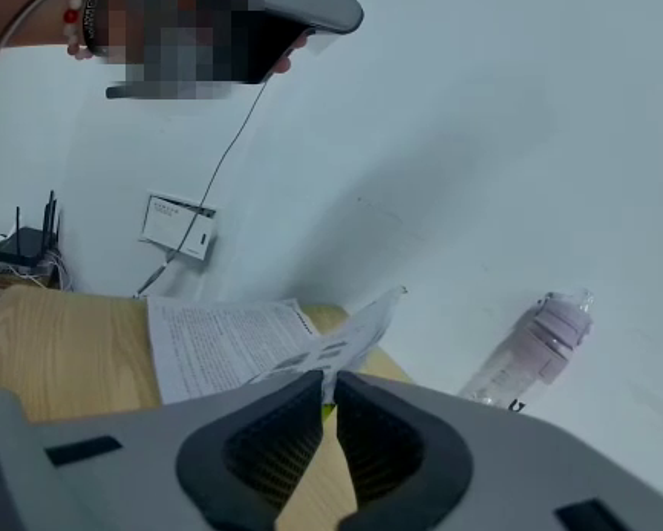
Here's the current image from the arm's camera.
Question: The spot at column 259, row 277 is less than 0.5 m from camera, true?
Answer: No.

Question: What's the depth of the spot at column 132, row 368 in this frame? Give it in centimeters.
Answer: 18.8 cm.

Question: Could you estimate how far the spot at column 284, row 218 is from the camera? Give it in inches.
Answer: 31.3 in.

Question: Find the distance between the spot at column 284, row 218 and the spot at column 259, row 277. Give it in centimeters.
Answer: 25.2 cm.

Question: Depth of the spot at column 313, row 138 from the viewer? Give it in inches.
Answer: 28.9 in.

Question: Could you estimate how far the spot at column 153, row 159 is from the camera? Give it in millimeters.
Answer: 718 mm.

